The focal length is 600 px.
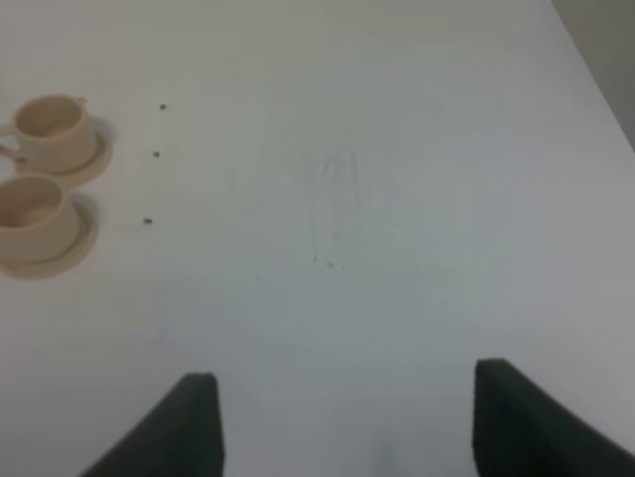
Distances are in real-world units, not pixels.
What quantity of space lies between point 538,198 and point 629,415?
14.00 inches

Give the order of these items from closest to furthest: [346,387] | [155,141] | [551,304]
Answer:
1. [346,387]
2. [551,304]
3. [155,141]

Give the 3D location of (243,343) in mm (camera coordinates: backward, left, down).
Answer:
(-355, 43, 60)

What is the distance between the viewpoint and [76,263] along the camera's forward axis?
389 mm

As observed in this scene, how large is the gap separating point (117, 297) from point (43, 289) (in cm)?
4.8

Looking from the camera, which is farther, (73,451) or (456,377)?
(456,377)

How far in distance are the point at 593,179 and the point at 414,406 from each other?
9.04 inches

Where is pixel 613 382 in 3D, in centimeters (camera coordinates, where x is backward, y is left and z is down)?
(-10.1, -5.0, 2.3)

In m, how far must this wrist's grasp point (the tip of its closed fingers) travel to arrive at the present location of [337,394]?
0.223

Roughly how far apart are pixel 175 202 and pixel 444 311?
20.0 centimetres

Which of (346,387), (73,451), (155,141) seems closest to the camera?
(73,451)

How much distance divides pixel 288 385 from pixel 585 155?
0.948ft

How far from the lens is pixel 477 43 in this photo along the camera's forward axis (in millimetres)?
547

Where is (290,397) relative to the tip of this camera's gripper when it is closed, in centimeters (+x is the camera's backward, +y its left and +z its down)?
(-21.5, 1.9, 5.6)

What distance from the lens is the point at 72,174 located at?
1.389ft

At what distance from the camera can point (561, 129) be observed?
1.554ft

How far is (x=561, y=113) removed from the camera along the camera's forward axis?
48.6 cm

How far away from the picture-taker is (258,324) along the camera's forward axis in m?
0.363

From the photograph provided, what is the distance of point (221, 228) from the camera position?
0.410m

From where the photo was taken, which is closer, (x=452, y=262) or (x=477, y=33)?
(x=452, y=262)

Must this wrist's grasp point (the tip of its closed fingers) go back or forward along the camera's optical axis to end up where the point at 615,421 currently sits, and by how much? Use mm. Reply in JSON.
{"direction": "back", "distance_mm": 21}

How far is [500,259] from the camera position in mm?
394

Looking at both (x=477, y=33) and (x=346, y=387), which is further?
(x=477, y=33)

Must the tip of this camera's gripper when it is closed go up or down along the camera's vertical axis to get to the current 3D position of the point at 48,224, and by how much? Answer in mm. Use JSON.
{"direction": "up", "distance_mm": 41}

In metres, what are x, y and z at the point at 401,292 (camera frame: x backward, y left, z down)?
(-0.378, -0.054, 0.032)

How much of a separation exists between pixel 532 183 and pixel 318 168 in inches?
6.13

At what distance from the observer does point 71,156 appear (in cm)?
41.0
